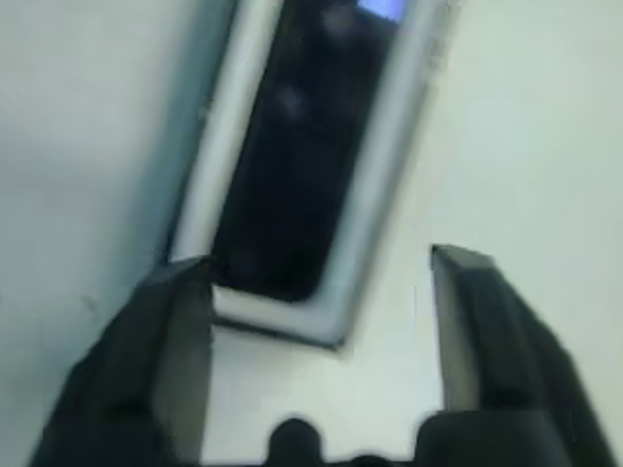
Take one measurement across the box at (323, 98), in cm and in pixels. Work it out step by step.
Actual size ≈ 4.6 cm
Edges: (218, 66), (417, 128)
Apparent size = √((417 − 218)² + (128 − 66)²) = 208 px
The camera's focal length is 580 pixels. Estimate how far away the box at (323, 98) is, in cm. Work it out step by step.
Depth = focal length × actual size / apparent size = 580 × 4.6 / 208 = 12.8 cm
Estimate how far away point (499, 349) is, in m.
0.079
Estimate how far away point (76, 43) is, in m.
0.132
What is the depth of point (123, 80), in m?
0.135
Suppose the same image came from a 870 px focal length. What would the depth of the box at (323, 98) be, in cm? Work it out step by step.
Depth = focal length × actual size / apparent size = 870 × 4.6 / 208 = 19.2 cm
